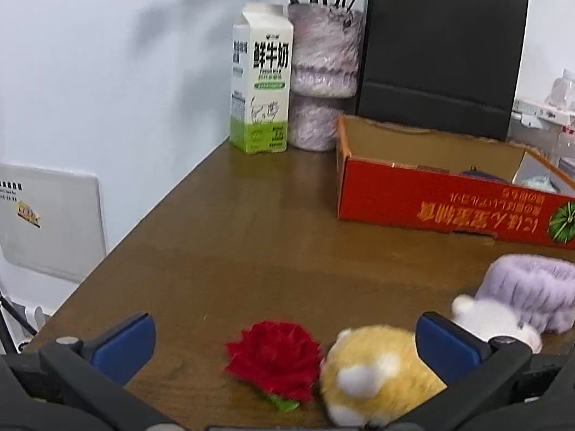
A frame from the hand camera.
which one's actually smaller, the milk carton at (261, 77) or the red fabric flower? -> The red fabric flower
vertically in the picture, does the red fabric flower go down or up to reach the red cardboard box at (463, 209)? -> Up
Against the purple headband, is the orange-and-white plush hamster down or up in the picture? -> Down
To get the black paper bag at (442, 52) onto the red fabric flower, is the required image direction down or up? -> Down
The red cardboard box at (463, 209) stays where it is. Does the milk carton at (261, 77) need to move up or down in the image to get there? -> Down
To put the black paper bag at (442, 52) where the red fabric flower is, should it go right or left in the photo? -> Left
